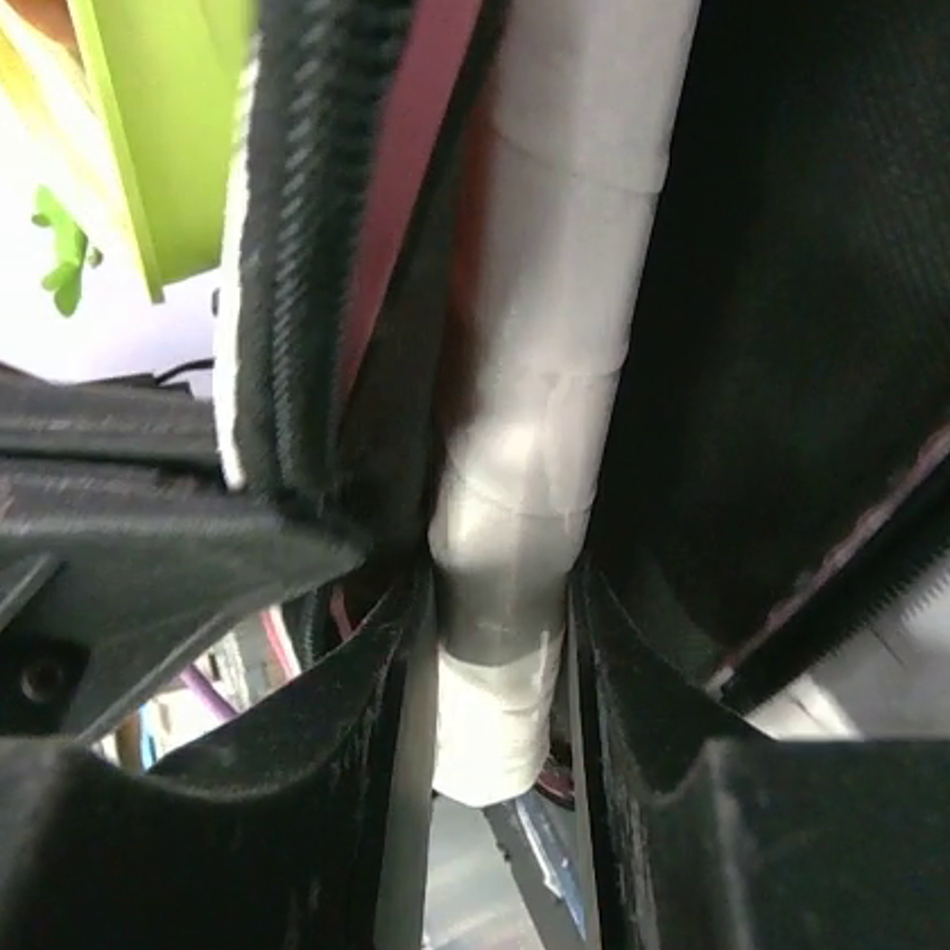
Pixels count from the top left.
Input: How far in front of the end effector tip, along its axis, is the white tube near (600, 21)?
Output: 0.3 inches
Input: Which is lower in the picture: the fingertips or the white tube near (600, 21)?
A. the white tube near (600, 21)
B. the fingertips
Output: B
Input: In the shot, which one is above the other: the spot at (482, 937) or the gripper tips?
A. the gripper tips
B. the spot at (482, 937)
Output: A
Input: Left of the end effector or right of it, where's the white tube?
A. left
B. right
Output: B
